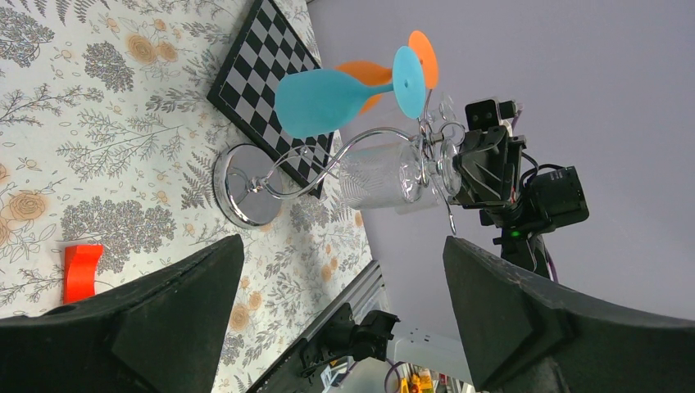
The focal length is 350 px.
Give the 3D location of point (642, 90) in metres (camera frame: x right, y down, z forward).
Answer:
(0.560, -0.210, 0.667)

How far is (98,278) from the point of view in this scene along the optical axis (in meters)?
0.387

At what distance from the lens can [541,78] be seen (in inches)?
28.90

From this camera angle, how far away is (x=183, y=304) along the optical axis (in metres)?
0.095

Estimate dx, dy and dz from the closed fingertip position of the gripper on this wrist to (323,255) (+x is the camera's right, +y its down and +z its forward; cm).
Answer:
(-5.5, 10.4, 63.1)

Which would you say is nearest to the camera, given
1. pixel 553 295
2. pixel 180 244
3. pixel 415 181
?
pixel 553 295

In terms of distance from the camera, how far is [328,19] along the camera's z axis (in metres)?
0.897

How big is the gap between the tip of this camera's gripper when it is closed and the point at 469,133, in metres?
0.340

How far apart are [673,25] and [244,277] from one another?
87.1 cm

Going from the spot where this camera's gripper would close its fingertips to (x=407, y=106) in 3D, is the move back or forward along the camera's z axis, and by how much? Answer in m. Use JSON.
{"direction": "forward", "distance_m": 0.227}

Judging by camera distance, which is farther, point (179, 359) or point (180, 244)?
point (180, 244)

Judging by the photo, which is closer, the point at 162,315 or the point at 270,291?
the point at 162,315

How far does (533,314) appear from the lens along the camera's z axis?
7.8 cm

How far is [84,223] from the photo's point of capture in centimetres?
38.3

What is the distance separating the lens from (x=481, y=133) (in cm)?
42.8

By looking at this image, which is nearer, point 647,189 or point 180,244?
point 180,244

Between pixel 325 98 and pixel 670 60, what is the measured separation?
2.197 ft

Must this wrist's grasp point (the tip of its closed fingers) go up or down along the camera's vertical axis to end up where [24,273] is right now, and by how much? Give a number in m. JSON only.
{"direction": "down", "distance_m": 0.052}

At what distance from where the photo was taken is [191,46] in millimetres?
549

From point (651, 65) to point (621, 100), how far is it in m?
0.070

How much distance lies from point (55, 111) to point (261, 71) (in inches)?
13.97

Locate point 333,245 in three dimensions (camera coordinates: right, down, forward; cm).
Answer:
(-3.6, 10.5, 82.3)

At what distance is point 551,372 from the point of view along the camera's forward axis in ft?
0.234

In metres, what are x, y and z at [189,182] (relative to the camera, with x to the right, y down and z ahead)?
(-0.231, -0.025, 0.509)

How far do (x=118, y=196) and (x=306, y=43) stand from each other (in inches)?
23.63

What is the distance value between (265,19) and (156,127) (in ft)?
1.156

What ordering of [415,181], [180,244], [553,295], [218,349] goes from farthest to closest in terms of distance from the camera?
[180,244]
[415,181]
[218,349]
[553,295]
